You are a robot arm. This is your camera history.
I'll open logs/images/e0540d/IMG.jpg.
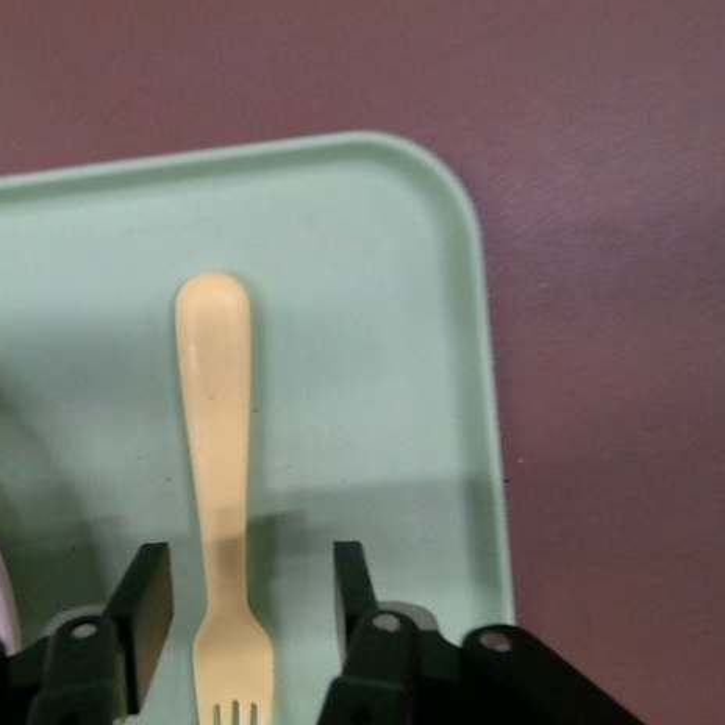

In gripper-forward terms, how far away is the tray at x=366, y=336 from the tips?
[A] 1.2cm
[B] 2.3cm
[B]
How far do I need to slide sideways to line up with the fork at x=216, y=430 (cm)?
left 1.1cm
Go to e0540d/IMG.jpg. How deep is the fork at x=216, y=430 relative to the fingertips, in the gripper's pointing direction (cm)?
1.5cm
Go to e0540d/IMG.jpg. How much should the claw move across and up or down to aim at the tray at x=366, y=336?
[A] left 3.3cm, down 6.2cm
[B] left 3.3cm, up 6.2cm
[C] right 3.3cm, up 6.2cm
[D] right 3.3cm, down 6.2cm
[C]
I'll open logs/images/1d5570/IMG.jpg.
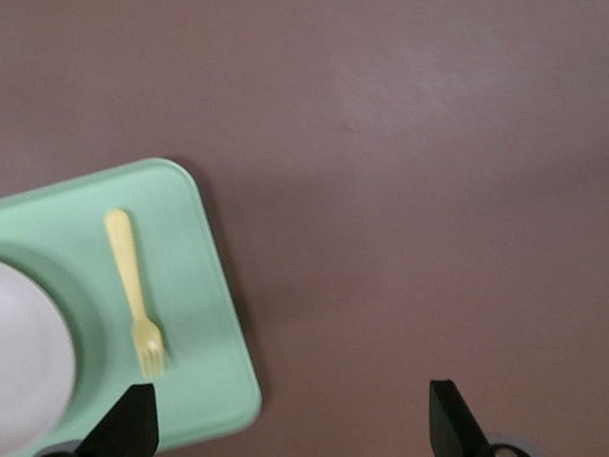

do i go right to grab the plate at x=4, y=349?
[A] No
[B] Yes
[A]
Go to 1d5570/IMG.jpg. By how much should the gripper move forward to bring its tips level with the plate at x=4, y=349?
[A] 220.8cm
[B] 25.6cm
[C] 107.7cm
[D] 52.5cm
[B]
